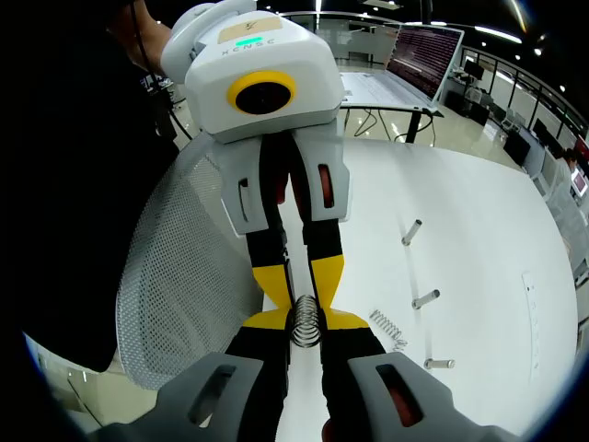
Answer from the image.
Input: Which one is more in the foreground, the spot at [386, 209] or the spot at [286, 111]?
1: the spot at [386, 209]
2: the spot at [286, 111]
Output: 2
